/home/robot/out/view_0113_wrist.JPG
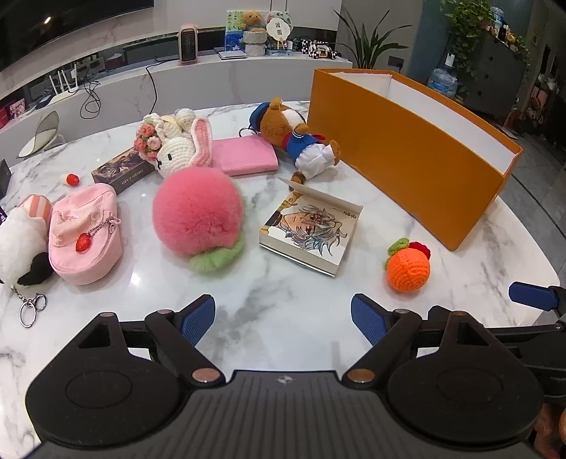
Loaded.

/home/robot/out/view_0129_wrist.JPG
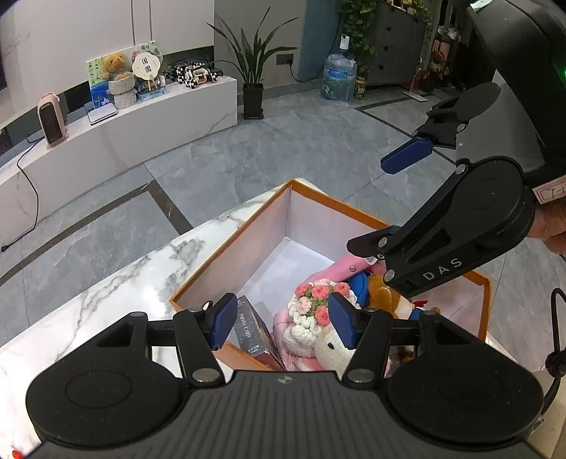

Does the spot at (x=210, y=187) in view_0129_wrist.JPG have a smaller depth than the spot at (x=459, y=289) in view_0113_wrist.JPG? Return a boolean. false
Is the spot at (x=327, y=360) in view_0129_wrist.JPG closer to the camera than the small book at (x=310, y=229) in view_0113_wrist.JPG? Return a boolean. true
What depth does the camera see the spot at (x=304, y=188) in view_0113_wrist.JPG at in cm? about 27.7 centimeters
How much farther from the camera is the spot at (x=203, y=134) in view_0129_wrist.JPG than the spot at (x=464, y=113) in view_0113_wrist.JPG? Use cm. 103.9 centimeters
